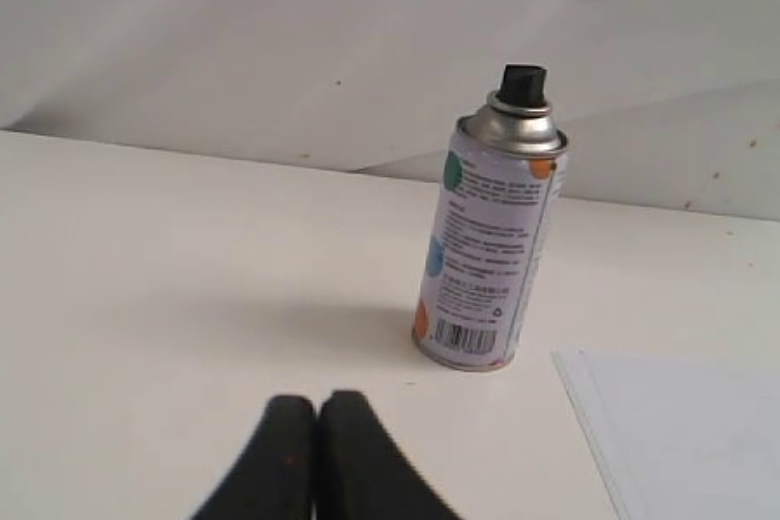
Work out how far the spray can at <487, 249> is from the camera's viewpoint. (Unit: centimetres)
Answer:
About 44.9 centimetres
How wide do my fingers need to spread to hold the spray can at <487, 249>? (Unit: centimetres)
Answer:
About 5.8 centimetres
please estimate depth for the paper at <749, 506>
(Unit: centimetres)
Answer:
About 40.5 centimetres
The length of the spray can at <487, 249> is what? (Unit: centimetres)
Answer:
About 16.9 centimetres
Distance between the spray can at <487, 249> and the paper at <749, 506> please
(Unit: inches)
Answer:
About 6.7 inches
